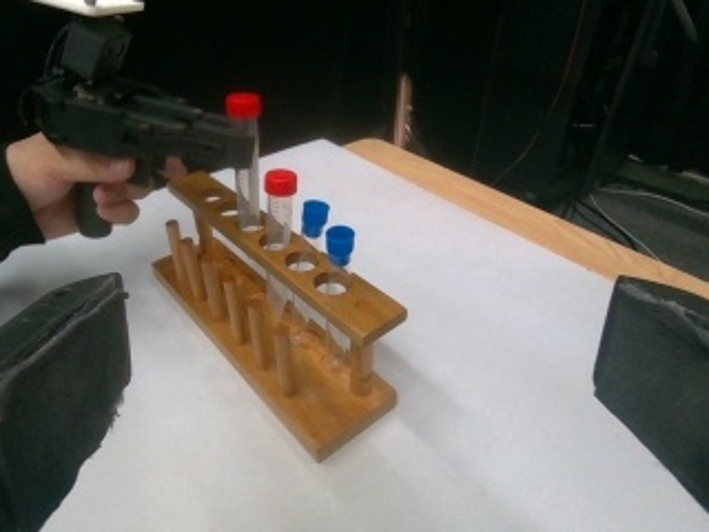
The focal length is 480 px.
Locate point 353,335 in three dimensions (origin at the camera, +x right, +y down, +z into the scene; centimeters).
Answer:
(-0.1, 3.8, 26.2)

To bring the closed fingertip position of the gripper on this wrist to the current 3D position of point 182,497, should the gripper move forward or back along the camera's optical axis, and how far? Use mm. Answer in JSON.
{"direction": "forward", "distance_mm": 153}

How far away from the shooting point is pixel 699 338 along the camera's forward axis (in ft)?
0.23

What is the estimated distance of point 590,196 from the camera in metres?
1.87

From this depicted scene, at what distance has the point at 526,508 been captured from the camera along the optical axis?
0.896 feet

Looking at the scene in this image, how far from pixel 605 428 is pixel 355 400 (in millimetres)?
159

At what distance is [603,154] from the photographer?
1.57 m

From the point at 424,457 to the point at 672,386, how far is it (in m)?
0.24

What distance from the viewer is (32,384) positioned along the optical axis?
5.9cm

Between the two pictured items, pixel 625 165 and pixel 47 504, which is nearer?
pixel 47 504

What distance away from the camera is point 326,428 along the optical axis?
29.0 cm

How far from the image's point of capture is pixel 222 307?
1.173 ft

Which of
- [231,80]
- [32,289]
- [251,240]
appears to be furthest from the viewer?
[231,80]

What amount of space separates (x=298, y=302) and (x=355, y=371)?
0.08 meters

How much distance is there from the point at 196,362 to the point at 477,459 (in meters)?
0.20

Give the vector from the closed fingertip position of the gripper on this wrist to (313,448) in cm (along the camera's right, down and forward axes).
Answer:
(-2.3, 10.0, 17.1)

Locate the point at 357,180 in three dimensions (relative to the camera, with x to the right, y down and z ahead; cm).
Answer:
(0.2, -10.4, 58.8)

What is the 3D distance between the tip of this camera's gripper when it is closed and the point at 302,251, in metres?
0.21

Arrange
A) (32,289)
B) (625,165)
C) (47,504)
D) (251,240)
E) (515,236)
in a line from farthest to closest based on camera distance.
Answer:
1. (625,165)
2. (515,236)
3. (32,289)
4. (251,240)
5. (47,504)

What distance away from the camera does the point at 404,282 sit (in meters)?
0.43

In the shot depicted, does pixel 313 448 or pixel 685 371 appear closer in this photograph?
pixel 685 371

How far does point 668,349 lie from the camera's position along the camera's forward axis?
7.6 centimetres

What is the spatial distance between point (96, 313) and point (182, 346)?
0.30 meters

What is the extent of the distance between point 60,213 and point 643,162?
7.463 ft

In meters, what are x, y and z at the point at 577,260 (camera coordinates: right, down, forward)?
(0.221, -0.006, 0.502)

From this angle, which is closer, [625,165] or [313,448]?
[313,448]

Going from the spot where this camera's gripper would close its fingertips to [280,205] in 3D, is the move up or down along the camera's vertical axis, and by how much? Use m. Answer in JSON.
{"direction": "up", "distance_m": 0.047}
